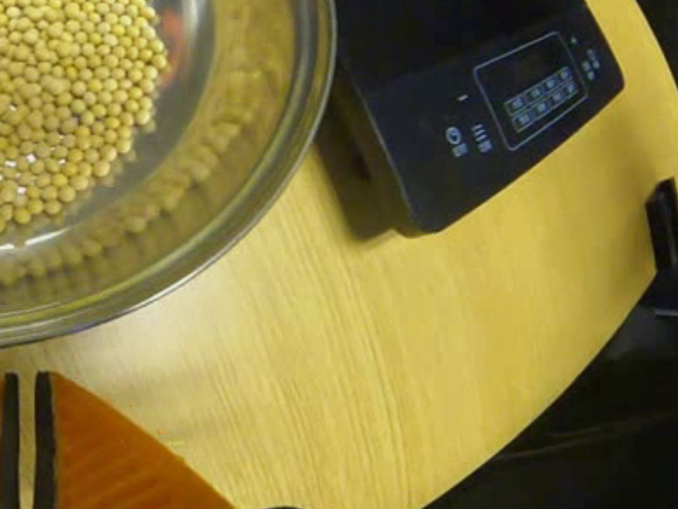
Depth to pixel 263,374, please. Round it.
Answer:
22 centimetres
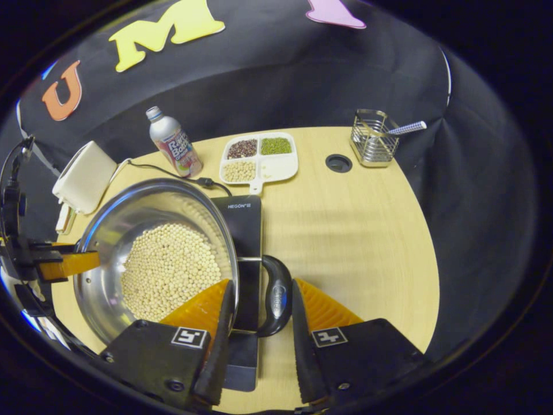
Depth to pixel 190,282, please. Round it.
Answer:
19 centimetres
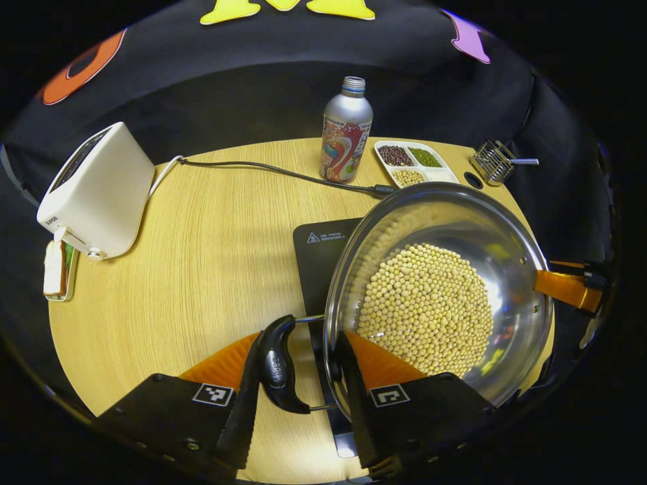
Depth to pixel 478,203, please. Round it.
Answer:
17 centimetres
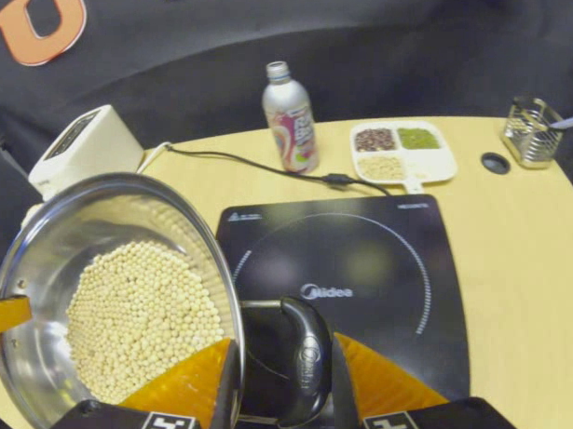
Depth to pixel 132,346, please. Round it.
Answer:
20 centimetres
